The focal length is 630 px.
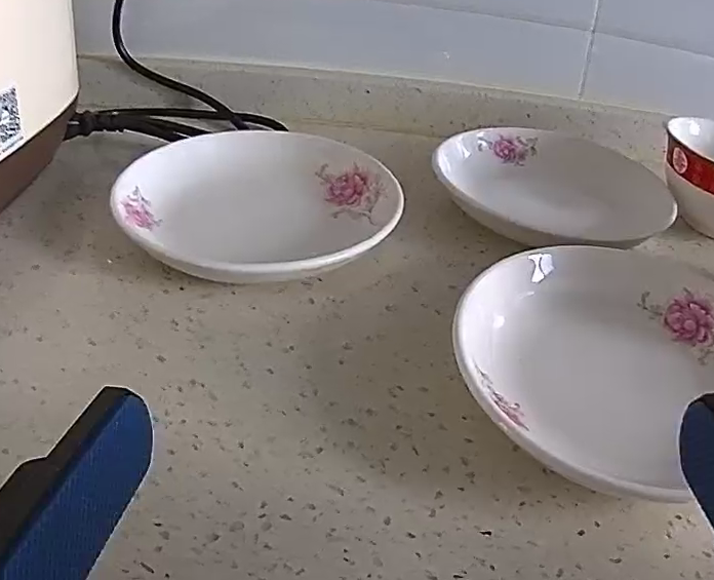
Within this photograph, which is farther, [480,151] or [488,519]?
[480,151]

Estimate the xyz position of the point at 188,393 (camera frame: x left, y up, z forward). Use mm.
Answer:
(69, -43, 250)

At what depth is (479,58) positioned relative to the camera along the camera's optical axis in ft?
1.427

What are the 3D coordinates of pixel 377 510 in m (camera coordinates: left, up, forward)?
(-0.006, -0.079, 0.215)

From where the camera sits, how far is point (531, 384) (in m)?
0.269

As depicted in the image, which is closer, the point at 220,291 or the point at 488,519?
the point at 488,519

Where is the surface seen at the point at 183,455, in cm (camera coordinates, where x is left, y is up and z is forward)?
(6.5, -6.3, 22.5)

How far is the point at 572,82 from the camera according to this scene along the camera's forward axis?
1.450 ft

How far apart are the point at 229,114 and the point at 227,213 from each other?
0.368ft

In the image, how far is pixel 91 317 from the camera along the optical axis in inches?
11.01

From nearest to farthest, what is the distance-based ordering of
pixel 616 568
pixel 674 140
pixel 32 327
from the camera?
pixel 616 568
pixel 32 327
pixel 674 140

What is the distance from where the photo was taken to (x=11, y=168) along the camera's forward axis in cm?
30.2

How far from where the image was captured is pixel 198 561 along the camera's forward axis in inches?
7.55

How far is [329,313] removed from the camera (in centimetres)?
30.2

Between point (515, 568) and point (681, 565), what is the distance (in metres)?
0.063

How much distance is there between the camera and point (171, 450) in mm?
226

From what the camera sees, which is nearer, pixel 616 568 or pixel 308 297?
pixel 616 568

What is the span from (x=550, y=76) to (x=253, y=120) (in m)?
0.224

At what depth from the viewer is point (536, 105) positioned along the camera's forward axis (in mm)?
451

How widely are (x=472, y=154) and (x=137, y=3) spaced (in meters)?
0.275

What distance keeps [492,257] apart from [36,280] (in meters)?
0.248

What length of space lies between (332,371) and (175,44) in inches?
11.93

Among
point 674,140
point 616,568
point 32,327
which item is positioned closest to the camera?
point 616,568
